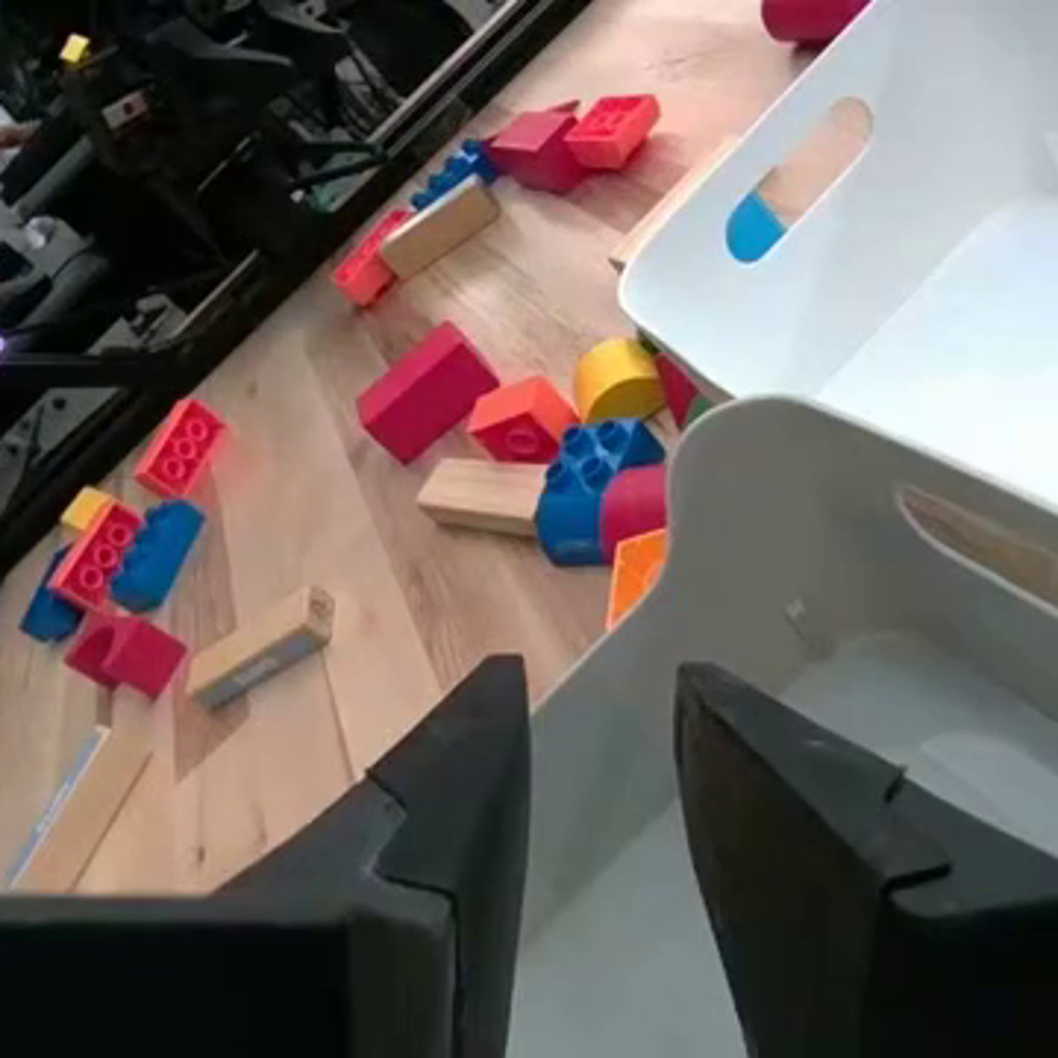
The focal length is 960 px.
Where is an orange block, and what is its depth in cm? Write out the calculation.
Location: (521, 421)
Edge pixels: (491, 453), (553, 390)
Size in the image = √((553 − 491)² + (453 − 390)²) = 88 px
Actual size ≈ 3.5 cm
Distance from the camera = focal length × actual size / size in the image = 960 × 3.5 / 88 = 38.2 cm
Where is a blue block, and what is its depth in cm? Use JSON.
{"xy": [168, 530], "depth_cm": 53.3}
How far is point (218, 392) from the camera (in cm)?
66.1
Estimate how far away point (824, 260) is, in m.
0.281
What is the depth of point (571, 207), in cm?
47.8
